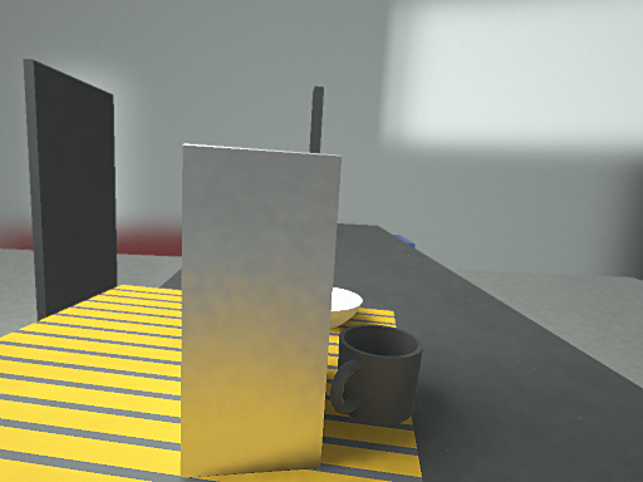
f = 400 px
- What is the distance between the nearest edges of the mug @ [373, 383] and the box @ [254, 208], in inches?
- 0.5 inches
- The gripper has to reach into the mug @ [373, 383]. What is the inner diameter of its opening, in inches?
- 2.6 inches
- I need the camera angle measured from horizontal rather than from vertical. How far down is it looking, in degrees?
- 9 degrees
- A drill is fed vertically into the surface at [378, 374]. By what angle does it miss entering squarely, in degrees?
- 88 degrees
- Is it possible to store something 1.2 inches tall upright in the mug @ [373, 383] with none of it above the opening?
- yes
